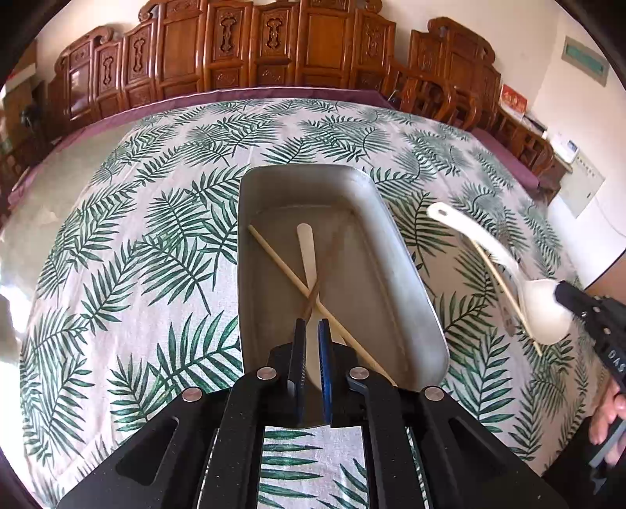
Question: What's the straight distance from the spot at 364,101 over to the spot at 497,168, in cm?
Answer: 64.2 cm

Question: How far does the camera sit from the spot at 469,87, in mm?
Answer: Depth: 900 mm.

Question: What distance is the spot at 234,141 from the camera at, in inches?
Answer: It's about 13.1 in away.

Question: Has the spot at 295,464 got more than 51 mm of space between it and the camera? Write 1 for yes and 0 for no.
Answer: 1

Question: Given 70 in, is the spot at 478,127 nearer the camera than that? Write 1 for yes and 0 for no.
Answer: 1

